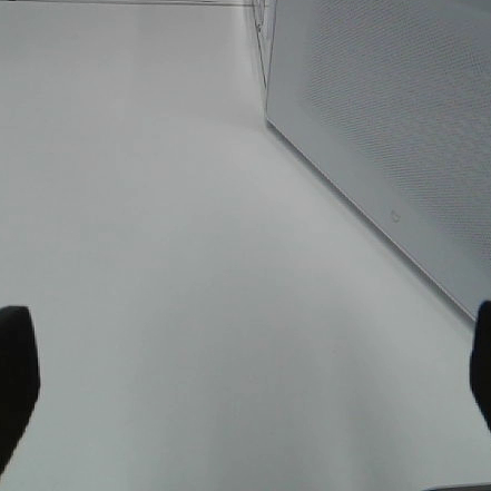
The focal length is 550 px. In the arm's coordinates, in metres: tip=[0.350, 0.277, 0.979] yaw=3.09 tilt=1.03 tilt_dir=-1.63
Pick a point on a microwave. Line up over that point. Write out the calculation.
Microwave: pixel (442, 85)
Going straight down, the gripper lands: below the picture
Error right in the picture ~ 0.118 m
Error up in the picture ~ 0.216 m
Picture right, in the arm's axes = (cos(yaw), sin(yaw)) = (cos(3.09), sin(3.09)) = (-0.999, 0.052)
Picture up, in the arm's axes = (-sin(yaw), cos(yaw)) = (-0.052, -0.999)
Move = error right * picture right + error up * picture up = 0.118 * (-0.999, 0.052) + 0.216 * (-0.052, -0.999) = (-0.129, -0.210) m
New position = tip + move = (0.350, 0.277) + (-0.129, -0.210) = (0.221, 0.067) m
Distance to move = sqrt((-0.129)**2 + (-0.210)**2) = 0.246 m
Lined up to begin with (within 0.02 m)? 0.246 >= 0.02, so no
